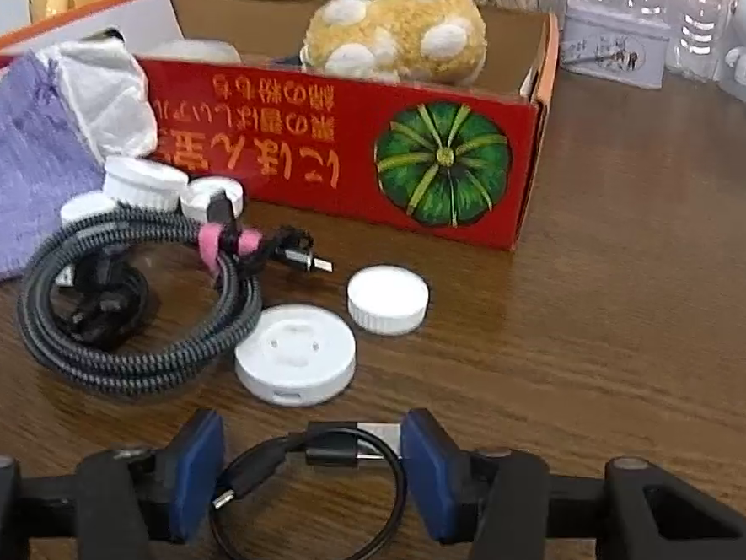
For the white lid @ x=295, y=360, the width is 3.9 cm.
Relative to the camera, the white cloth sits at a depth of 28.4 cm.
